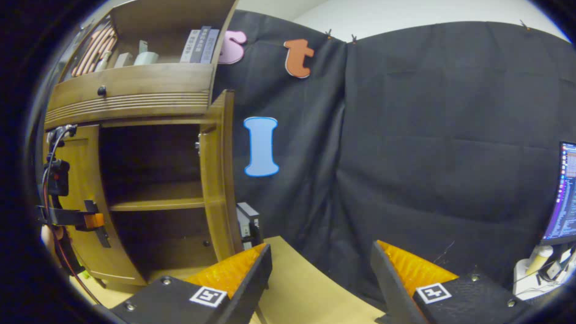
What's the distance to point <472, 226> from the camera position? 390 mm
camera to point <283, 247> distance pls 717 mm
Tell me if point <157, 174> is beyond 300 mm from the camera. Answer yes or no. yes
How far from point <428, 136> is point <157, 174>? 977 mm
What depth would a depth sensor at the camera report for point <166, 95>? 338 mm
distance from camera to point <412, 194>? 608 mm
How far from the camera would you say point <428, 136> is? 575 mm
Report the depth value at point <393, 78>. 713 mm
